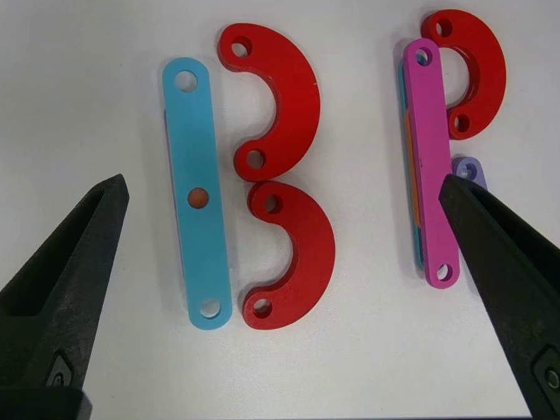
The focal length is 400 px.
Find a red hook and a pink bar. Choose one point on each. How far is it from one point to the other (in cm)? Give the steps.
Red hook: at (272, 60), depth: about 18.6 cm
Pink bar: at (422, 74), depth: about 20.2 cm
Gap across the image: about 7.6 cm
Depth gap = 20.2 - 18.6 = 1.6 cm
Straight-line distance = sqrt(gap across the image^2 + depth gap^2) = sqrt(7.6^2 + 1.6^2) = 7.8 cm
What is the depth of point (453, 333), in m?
0.23
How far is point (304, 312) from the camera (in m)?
0.20
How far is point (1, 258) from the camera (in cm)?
16.8
